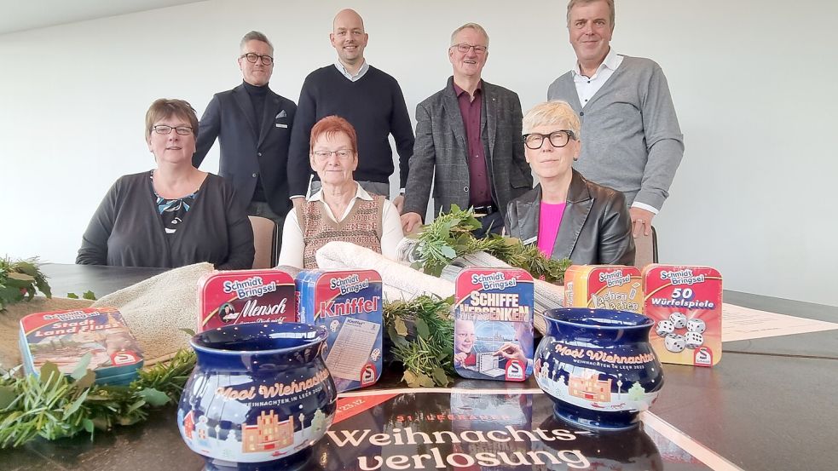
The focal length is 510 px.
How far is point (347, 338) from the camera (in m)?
0.651
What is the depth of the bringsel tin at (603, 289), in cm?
74.7
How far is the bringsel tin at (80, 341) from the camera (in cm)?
57.0
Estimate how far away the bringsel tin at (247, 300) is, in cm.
61.8
